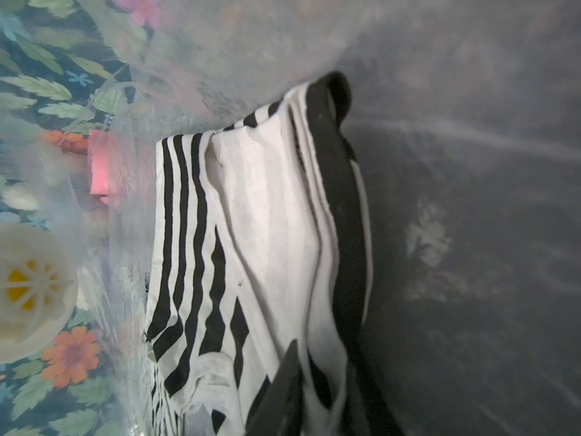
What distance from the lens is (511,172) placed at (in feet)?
0.186

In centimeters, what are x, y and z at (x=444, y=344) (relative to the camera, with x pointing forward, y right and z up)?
(7.0, 4.7, -3.6)

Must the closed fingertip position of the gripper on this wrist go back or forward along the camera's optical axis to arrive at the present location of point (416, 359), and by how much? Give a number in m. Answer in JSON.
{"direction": "back", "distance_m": 0.019}

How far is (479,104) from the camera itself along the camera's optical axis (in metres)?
0.061

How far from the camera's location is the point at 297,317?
85 mm

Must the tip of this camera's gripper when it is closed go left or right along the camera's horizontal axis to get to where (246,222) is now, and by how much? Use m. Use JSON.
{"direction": "left", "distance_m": 0.030}

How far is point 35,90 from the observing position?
0.401 m

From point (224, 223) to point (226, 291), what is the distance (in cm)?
3.9

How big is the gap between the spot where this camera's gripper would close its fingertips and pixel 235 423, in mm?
70

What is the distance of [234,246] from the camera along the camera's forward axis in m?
0.123

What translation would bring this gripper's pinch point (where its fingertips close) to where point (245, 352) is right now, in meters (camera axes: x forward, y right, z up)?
(0.027, -0.032, -0.012)

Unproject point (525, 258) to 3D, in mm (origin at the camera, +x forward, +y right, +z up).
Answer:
(55, 58, -9)

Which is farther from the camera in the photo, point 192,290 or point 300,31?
point 192,290

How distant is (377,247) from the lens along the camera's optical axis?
8.6cm

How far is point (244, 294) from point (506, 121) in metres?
0.109

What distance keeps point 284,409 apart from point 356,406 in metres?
0.019

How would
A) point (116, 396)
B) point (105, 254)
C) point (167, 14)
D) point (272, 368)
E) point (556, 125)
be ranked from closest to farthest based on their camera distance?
point (556, 125) < point (272, 368) < point (167, 14) < point (105, 254) < point (116, 396)

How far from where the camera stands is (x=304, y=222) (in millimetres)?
82

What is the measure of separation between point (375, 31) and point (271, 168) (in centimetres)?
6.0

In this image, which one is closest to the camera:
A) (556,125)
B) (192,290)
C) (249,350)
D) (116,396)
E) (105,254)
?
(556,125)

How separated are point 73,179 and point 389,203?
2.050 ft

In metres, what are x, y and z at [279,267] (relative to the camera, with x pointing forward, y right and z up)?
(0.096, -0.004, -0.018)

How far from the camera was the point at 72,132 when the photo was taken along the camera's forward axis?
51.0 centimetres

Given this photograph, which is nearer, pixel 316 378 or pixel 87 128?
pixel 316 378

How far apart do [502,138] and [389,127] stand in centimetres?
3.3

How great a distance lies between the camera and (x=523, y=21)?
5.4cm
